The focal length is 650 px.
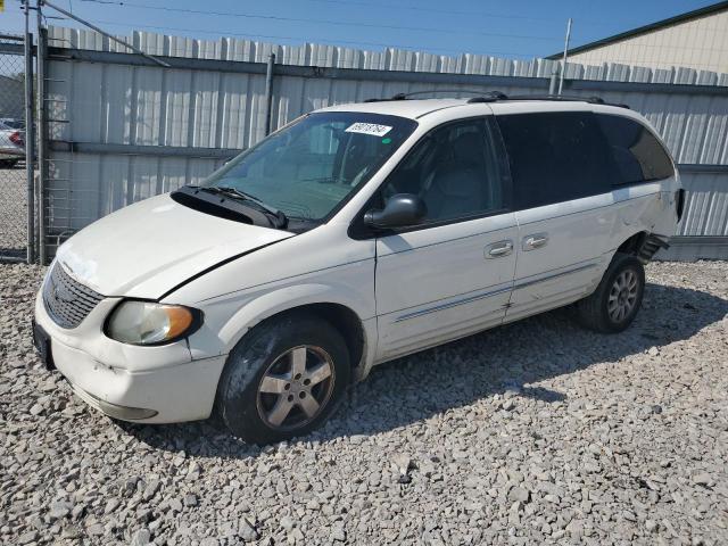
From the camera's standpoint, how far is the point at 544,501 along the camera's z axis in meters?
3.26

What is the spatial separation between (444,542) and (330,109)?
3.09 metres

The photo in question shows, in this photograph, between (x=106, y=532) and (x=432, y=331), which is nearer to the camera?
(x=106, y=532)

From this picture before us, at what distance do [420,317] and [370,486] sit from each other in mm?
1091

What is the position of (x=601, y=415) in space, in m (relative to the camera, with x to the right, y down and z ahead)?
(1.50, 0.90, 4.12)

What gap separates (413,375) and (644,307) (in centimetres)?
302

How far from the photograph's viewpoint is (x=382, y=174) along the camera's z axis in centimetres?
378

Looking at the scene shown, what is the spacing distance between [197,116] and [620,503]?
566 centimetres

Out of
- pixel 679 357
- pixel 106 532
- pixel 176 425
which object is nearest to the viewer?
pixel 106 532

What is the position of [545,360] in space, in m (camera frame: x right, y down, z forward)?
(1.38, 0.66, 4.95)

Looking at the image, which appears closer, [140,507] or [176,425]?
[140,507]

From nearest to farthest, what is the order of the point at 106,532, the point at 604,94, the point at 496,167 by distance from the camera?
1. the point at 106,532
2. the point at 496,167
3. the point at 604,94

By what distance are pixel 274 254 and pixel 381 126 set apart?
50.5 inches

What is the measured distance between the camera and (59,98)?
21.7 ft

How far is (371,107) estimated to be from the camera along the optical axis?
4543 millimetres

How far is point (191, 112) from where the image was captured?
7.03 metres

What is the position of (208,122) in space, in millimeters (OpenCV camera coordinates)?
(-1689, -1640, 7090)

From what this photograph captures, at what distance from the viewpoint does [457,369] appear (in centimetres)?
470

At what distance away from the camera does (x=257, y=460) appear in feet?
11.3

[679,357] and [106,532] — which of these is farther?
[679,357]

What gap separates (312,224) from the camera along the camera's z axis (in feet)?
11.8

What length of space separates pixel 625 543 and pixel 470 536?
702mm

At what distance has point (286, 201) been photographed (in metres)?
3.86
